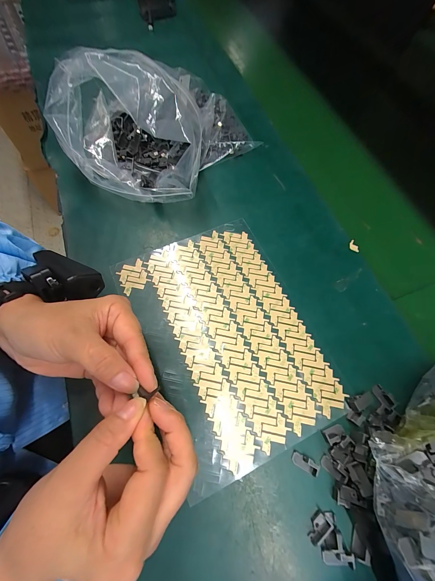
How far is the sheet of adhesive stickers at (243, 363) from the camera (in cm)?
25.9
